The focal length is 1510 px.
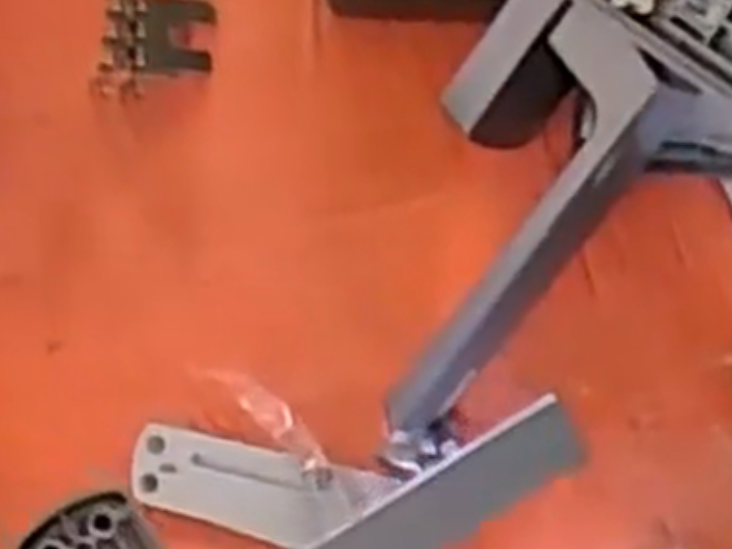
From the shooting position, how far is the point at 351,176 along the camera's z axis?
18.80 inches

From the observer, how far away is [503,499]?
1.333 feet

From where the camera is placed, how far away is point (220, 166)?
48.5 cm

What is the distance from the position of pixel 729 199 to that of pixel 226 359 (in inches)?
6.42

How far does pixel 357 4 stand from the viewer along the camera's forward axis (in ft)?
1.558

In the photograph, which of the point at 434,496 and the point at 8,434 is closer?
the point at 434,496

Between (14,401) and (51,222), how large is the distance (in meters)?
0.061

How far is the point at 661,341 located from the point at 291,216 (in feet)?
0.400

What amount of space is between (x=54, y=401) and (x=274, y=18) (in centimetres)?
14.4

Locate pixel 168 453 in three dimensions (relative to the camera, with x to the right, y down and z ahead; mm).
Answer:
(-64, 58, 482)

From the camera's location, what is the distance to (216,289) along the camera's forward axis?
19.00 inches

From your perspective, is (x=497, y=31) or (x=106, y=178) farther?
(x=106, y=178)

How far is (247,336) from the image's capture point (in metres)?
0.479

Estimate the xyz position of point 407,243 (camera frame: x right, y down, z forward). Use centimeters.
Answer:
(1.3, -1.0, 47.4)

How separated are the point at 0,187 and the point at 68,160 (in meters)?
0.025

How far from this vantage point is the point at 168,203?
0.486 m

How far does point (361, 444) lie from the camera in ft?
1.559

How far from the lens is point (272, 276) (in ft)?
1.573

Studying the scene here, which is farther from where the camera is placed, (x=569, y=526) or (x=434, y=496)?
(x=569, y=526)

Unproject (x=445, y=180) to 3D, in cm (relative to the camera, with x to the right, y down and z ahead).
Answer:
(2.5, -2.9, 47.1)

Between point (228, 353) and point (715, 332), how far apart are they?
0.499 feet
